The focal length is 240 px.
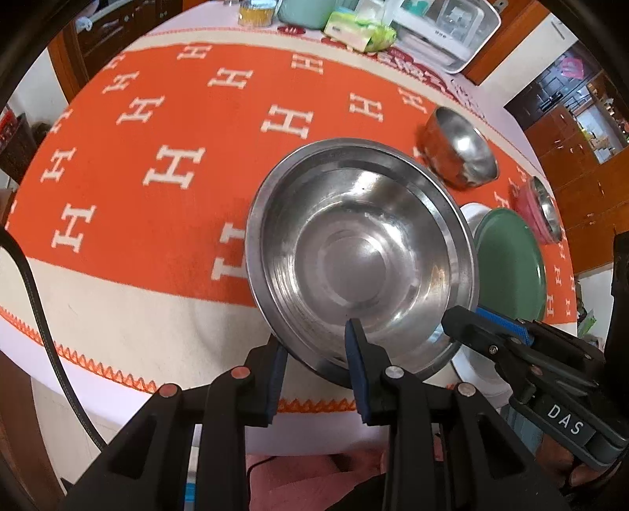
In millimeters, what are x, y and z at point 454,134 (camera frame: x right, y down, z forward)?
(181, -170, 236)

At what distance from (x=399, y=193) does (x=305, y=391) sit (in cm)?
16.1

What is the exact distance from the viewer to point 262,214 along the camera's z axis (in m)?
0.115

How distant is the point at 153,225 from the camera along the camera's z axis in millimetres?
157

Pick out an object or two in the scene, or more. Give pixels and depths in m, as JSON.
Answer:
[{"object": "big steel bowl", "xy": [360, 259], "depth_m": 0.175}, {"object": "orange desk", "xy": [157, 204], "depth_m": 0.161}]

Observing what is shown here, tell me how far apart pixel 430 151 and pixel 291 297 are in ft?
0.750

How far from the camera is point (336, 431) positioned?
155 millimetres

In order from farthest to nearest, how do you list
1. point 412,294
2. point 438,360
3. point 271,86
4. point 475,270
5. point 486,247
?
point 271,86
point 486,247
point 412,294
point 475,270
point 438,360

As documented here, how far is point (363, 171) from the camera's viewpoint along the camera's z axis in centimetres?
16.0

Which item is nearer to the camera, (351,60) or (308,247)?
(308,247)

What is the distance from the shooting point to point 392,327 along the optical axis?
0.162m

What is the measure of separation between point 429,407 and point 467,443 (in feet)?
0.075

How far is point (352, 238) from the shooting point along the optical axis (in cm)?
17.6

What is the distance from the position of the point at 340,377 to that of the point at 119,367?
15.8 cm

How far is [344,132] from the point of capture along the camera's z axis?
231mm

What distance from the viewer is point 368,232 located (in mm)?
178

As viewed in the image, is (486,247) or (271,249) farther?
(486,247)

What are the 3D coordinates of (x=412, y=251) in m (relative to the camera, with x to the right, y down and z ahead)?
(0.078, -0.012, 0.178)
